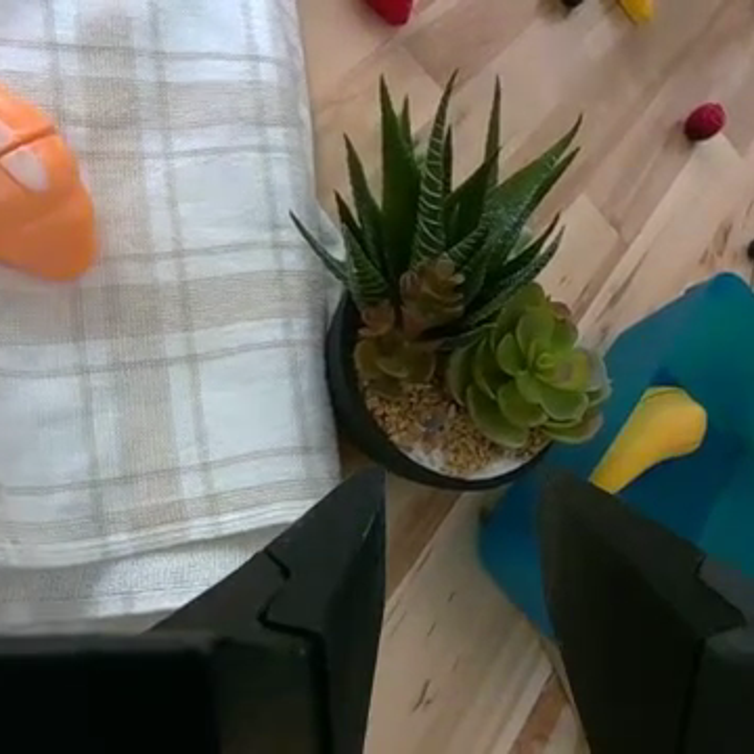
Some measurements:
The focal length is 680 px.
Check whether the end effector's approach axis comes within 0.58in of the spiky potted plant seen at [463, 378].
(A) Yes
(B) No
B
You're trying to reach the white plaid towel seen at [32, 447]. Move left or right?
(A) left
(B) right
A
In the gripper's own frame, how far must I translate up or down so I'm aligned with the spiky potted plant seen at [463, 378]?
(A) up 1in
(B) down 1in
B
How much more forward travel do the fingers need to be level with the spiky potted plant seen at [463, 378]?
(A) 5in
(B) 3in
A
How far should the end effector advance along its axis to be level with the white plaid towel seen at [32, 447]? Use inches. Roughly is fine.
4in
